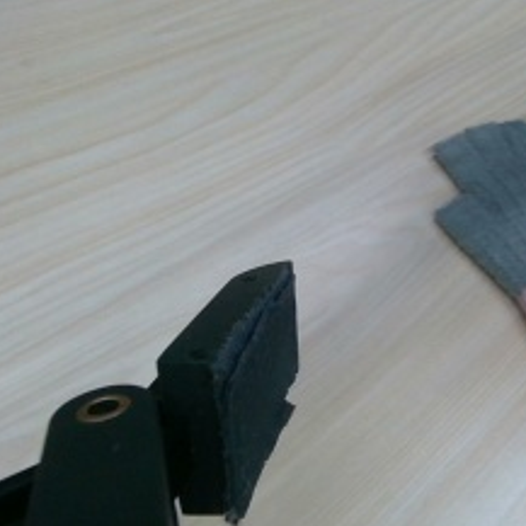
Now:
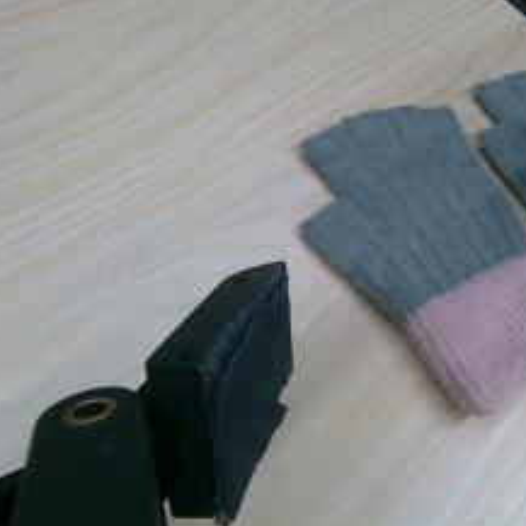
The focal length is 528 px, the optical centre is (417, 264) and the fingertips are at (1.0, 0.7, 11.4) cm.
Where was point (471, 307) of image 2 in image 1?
out of view
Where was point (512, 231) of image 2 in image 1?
out of view
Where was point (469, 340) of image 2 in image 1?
out of view
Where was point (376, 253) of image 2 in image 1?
[496, 238]
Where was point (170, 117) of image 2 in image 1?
[332, 121]
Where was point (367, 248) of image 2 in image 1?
[488, 234]
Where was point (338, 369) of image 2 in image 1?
[465, 329]
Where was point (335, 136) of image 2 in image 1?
[459, 143]
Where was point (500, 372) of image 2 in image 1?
out of view
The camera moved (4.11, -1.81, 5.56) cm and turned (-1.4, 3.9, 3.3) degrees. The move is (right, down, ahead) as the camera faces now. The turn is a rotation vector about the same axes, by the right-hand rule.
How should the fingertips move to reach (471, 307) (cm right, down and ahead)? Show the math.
Match in image 1: out of view, so can't triangulate
Depth: about 23.2 cm
Right of the camera = (x - centre x) * depth / focal length = (471 - 417) * 23.2 / 528 = 2.4 cm
Down from the camera = (y - centre y) * depth / focal length = (307 - 264) * 23.2 / 528 = 1.9 cm
From the fingertips = (right, down, depth) - fingertips = (2.4, 1.9, 23.2) - (1.0, 0.7, 11.4) = (1.4, 1.2, 11.8) cm
Between the fingers? no
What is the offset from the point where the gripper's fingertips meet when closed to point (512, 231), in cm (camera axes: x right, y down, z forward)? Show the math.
Match in image 1: out of view, so can't triangulate
Depth: about 26.5 cm
Right of the camera = (x - centre x) * depth / focal length = (512 - 417) * 26.5 / 528 = 4.8 cm
Down from the camera = (y - centre y) * depth / focal length = (231 - 264) * 26.5 / 528 = -1.7 cm
From the fingertips = (right, down, depth) - fingertips = (4.8, -1.7, 26.5) - (1.0, 0.7, 11.4) = (3.8, -2.4, 15.1) cm
Between the fingers? no
